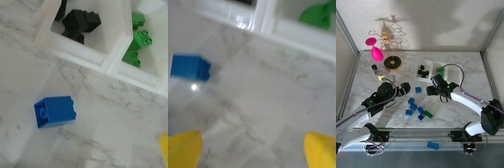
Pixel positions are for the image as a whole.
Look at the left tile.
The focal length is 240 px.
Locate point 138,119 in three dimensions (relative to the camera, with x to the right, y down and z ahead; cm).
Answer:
(9.5, 6.1, 41.3)

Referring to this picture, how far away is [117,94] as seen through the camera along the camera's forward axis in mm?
403

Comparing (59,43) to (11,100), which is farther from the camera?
(59,43)

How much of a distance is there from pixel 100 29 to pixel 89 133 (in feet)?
0.559

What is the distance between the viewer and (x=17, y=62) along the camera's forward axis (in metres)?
0.313

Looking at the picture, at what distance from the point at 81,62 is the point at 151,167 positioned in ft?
0.696

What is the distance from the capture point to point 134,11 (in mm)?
475

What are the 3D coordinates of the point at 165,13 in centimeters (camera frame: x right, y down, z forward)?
(15.7, -13.7, 45.0)

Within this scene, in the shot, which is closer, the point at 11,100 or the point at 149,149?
the point at 11,100

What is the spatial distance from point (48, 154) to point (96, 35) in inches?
8.16

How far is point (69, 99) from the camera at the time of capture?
303 millimetres

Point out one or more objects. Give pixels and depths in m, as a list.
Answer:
- blue lego (55,112): 0.284 m

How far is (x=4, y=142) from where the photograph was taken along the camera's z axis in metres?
0.269

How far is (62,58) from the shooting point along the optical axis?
0.329 metres

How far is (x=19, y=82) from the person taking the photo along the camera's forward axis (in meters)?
0.306

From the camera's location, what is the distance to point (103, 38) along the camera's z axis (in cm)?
37.6

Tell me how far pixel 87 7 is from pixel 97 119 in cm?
20.4

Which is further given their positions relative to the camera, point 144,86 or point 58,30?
point 144,86
